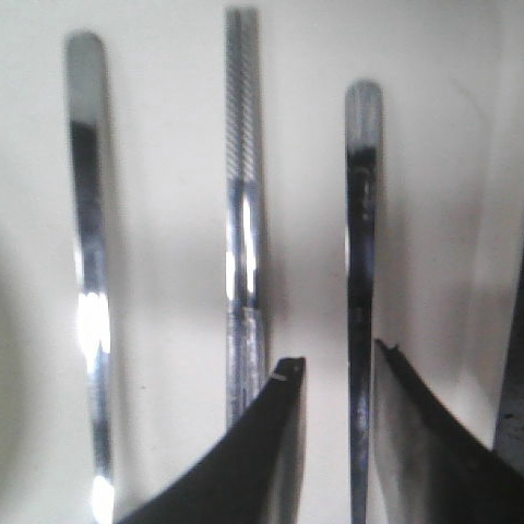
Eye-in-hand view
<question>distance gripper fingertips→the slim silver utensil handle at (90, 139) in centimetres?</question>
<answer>roughly 9.7 centimetres</answer>
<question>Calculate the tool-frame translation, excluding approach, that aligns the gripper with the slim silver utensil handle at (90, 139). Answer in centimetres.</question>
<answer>6.9 centimetres left / 4.7 centimetres up</answer>
